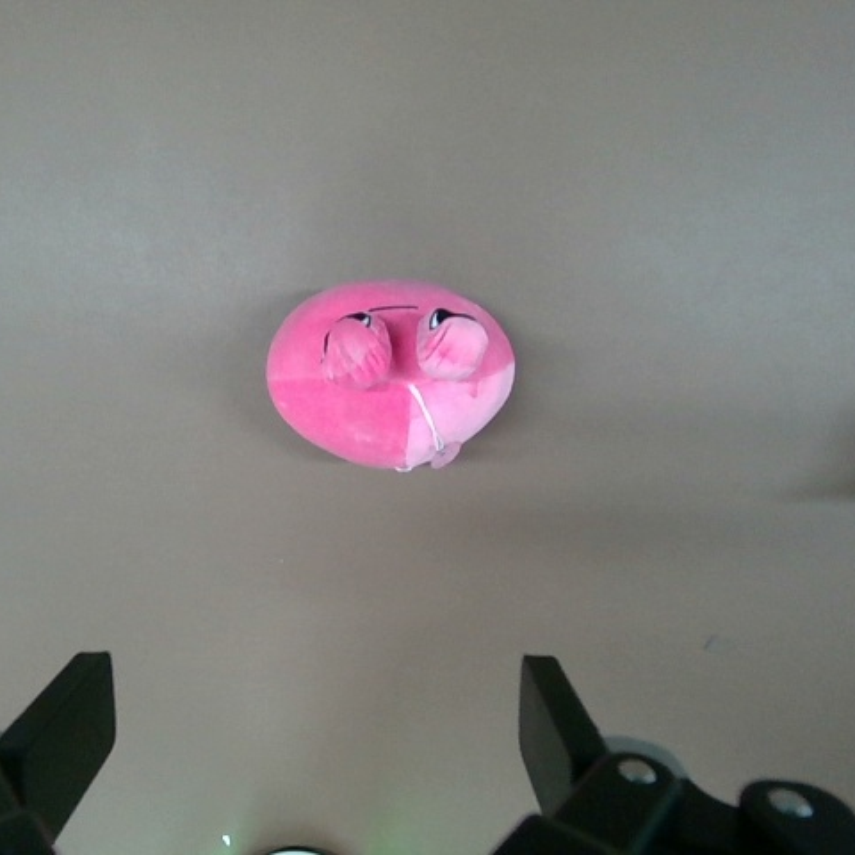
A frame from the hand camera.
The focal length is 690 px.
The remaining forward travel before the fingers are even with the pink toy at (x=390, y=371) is 31.7 cm.
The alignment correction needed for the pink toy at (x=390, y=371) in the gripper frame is 3.1 cm to the right and 7.8 cm up.
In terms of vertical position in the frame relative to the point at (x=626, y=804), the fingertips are further up.
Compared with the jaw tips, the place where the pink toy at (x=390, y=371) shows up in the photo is higher.
